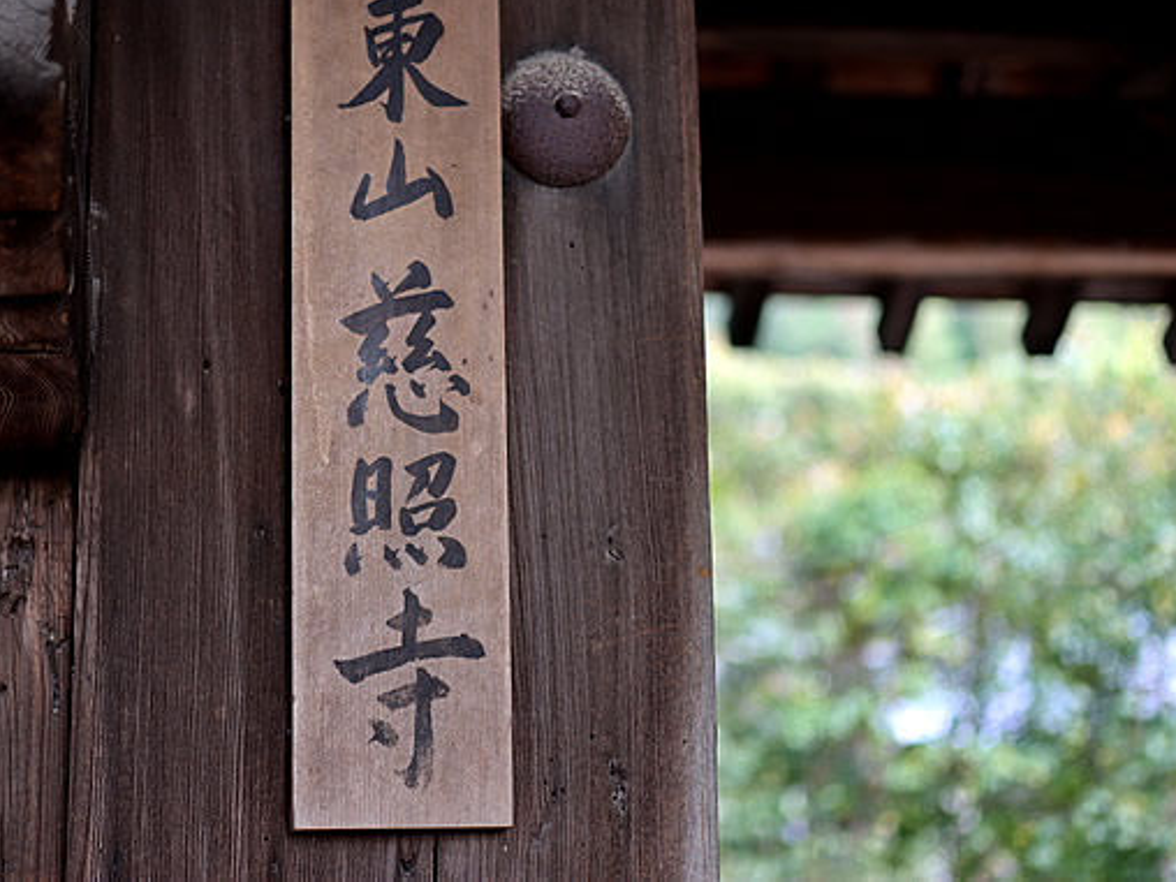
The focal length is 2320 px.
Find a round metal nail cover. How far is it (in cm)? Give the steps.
Location: (563, 119)
Opposite edges: (533, 56), (593, 179)
Apparent size = √((593 - 533)² + (179 - 56)²) = 137 px
True size ≈ 7.7 cm
Depth = focal length · true size / apparent size = 2320 · 7.7 / 137 = 130.4 cm
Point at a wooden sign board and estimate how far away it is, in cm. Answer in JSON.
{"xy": [397, 385], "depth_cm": 126.1}
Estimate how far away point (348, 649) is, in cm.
123.1
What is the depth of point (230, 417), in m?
1.27
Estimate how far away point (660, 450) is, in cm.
129.3
